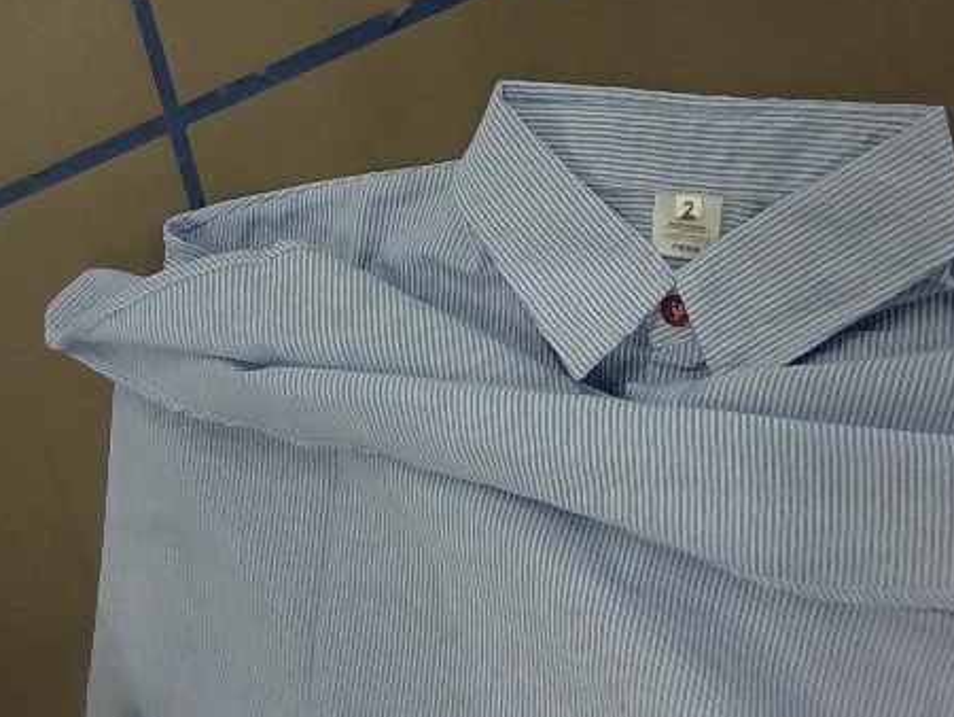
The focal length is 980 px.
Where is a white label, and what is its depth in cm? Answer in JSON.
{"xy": [683, 217], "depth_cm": 35.4}
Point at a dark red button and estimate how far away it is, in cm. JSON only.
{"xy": [675, 312], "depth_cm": 35.3}
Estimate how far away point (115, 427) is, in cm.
48.8
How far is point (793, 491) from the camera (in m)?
0.314
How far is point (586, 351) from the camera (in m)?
0.365
